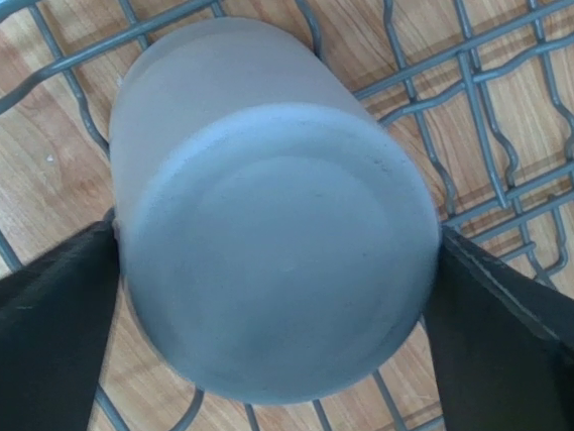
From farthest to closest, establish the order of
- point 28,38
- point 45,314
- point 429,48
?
point 429,48
point 28,38
point 45,314

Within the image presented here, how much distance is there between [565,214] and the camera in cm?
29.9

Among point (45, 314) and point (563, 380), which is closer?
point (563, 380)

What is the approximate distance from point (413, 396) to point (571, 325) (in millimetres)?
248

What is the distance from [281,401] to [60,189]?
0.504ft

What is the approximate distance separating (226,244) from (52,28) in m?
0.15

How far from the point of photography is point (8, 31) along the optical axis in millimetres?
222

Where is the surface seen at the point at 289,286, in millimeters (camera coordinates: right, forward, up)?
(0, 123, -13)

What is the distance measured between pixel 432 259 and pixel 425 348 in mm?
197

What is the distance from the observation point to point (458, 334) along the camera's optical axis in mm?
119

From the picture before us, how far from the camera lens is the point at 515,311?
94 millimetres

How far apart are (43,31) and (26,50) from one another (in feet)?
0.04

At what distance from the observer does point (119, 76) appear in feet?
0.77

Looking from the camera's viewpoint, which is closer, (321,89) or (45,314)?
(45,314)

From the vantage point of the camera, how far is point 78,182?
9.80 inches

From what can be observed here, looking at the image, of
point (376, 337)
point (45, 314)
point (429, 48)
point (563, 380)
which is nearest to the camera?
point (563, 380)

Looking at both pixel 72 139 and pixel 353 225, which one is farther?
pixel 72 139

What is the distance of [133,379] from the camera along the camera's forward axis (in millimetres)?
290

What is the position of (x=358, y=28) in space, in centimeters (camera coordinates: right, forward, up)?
(2.7, 24.5, 7.2)

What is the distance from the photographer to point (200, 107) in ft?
0.41

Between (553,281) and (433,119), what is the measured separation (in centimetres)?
10.7

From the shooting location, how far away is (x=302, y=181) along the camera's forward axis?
0.12 metres

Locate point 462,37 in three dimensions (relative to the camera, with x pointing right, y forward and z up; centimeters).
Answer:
(6.9, 25.5, 7.1)
